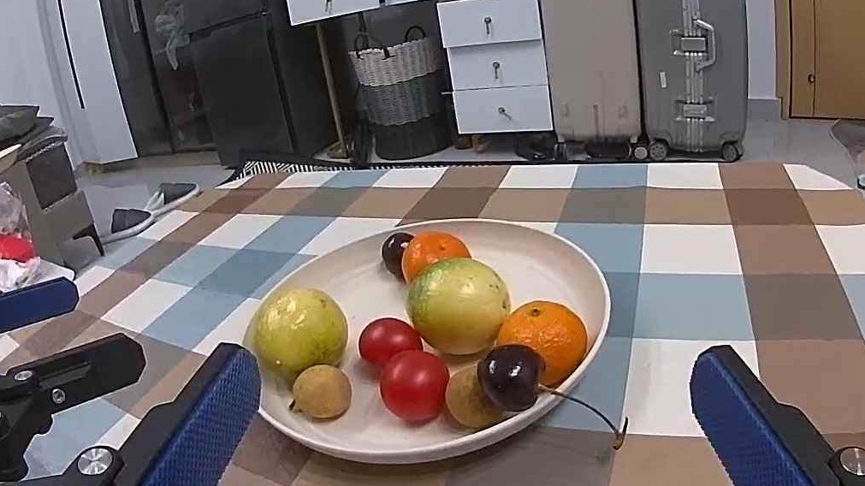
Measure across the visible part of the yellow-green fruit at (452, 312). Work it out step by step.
Real size ≈ 4.7 cm
Edge pixels: (425, 340), (494, 271)
Size in pixels = √((494 - 425)² + (340 - 271)²) = 98 px
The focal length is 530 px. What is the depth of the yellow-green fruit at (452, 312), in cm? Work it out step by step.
Depth = focal length × real size / size in pixels = 530 × 4.7 / 98 = 25.4 cm
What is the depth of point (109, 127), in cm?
266.1
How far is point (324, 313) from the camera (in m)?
0.256
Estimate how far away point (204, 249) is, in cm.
43.5
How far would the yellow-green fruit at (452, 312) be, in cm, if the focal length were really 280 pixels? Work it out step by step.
Depth = focal length × real size / size in pixels = 280 × 4.7 / 98 = 13.4 cm
